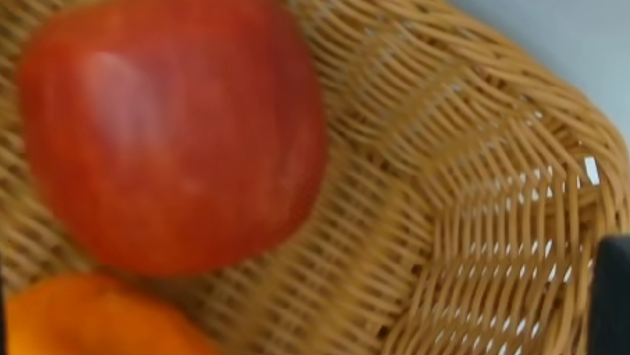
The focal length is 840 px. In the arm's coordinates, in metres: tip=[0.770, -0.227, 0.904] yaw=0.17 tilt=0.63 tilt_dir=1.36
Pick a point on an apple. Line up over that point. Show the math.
Apple: pixel (174, 124)
Where the gripper would land: (198, 262)
Gap right in the image ~ -0.009 m
Gap up in the image ~ 0.031 m
Image right, in the arm's axes = (cos(yaw), sin(yaw)) = (cos(0.17), sin(0.17)) = (0.986, 0.169)
Image up, in the arm's axes = (-sin(yaw), cos(yaw)) = (-0.169, 0.986)
Move = gap right * image right + gap up * image up = -0.009 * (0.986, 0.169) + 0.031 * (-0.169, 0.986) = (-0.014, 0.029) m
New position = tip + move = (0.770, -0.227) + (-0.014, 0.029) = (0.756, -0.198) m
Length of the move = sqrt((-0.014)**2 + 0.029**2) = 0.032 m
Lined up before the move (within 0.02 m)? 0.032 >= 0.02, so no
